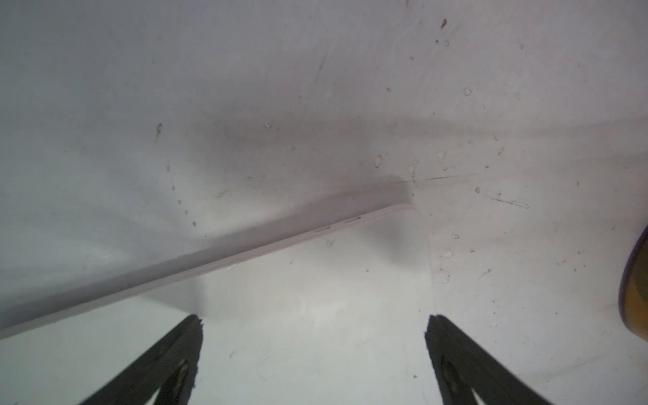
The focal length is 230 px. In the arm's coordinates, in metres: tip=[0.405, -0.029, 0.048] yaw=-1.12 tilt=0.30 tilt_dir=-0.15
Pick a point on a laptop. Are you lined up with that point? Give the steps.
Laptop: at (280, 280)
Spot straight below the gripper: (311, 293)
Gap right in the image: about -0.015 m
Gap up in the image: about 0.008 m
Image right, in the arm's axes = (cos(yaw), sin(yaw)) = (cos(-1.12), sin(-1.12)) = (0.436, -0.900)
Image up, in the arm's axes = (-sin(yaw), cos(yaw)) = (0.900, 0.436)
Move = gap right * image right + gap up * image up = -0.015 * (0.436, -0.900) + 0.008 * (0.900, 0.436) = (0.001, 0.017) m
Goal = tip + move = (0.405, -0.029) + (0.001, 0.017) = (0.406, -0.012) m
Distance to move = sqrt(0.001^2 + 0.017^2) = 0.017 m
Lined up (within 0.02 m)? 0.017 < 0.02, so yes
